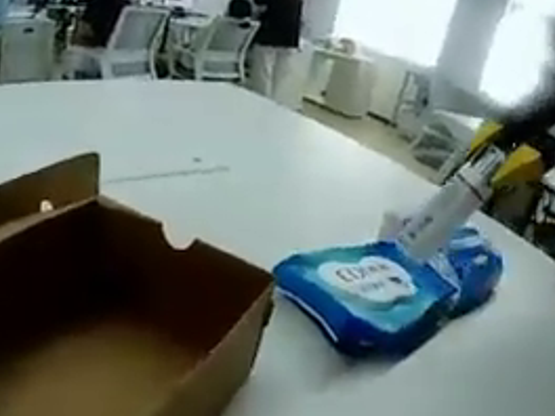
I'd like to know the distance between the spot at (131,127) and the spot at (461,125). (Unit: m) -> 1.893 metres.
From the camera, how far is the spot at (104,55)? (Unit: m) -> 2.416 metres.
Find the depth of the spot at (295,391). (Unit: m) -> 0.306 metres.
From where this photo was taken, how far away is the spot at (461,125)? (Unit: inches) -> 85.4 inches.
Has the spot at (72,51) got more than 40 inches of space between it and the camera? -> Yes.
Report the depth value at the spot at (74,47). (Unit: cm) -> 253.9 centimetres.
